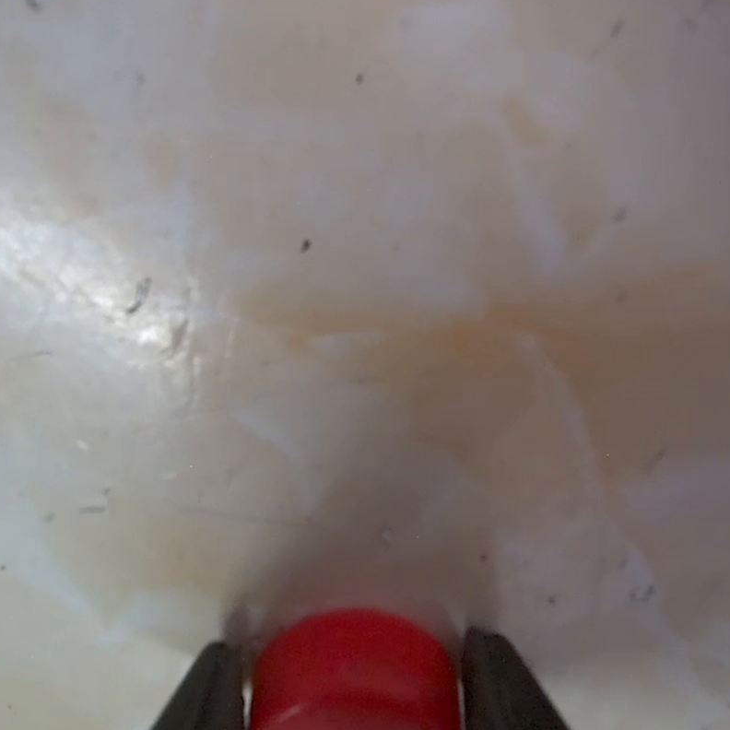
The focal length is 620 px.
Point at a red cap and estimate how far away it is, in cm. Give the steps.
Location: (352, 680)
Edges: (250, 723), (460, 723)
Size in the image = 460 - 250 = 210 px
True size ≈ 2.9 cm
Distance from the camera = focal length × true size / size in the image = 620 × 2.9 / 210 = 8.6 cm
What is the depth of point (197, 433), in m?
0.08
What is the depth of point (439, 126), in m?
0.07
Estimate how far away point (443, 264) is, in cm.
7.3
